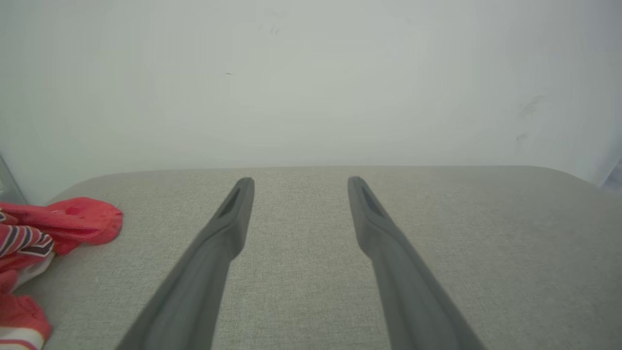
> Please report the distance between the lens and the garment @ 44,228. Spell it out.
ten inches
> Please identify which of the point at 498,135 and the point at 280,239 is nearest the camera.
the point at 280,239
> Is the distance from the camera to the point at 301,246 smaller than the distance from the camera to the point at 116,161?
yes
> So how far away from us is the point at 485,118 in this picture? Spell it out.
twenty-six inches
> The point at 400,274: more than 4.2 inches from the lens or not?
no
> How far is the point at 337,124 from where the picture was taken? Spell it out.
twenty-five inches
